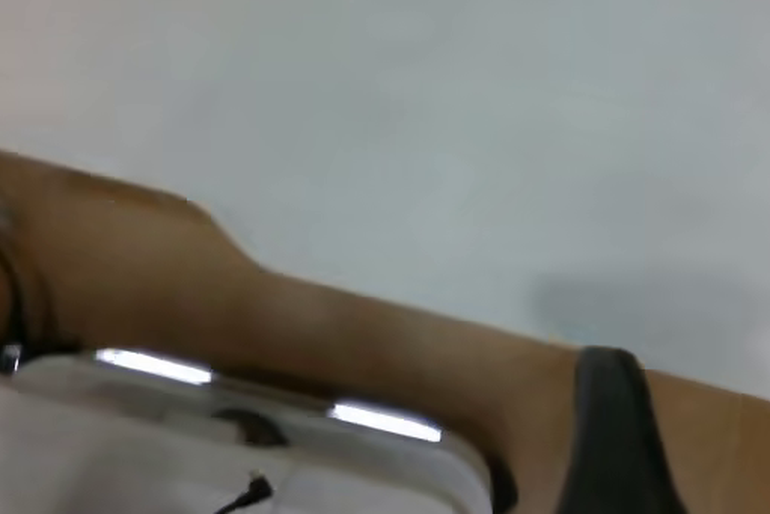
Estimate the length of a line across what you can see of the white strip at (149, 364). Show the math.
True size ≈ 5.7 cm
Edge pixels: (97, 352), (211, 379)
Size in the image = √((211 - 97)² + (379 - 352)²) = 117 px
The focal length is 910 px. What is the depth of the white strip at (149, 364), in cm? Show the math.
Depth = focal length · true size / size in the image = 910 · 5.7 / 117 = 44.3 cm
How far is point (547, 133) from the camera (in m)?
0.440
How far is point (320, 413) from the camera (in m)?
0.432
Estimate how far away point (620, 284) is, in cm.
43.1
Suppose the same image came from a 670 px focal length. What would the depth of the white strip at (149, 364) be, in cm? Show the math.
Depth = focal length · true size / size in the image = 670 · 5.7 / 117 = 32.6 cm
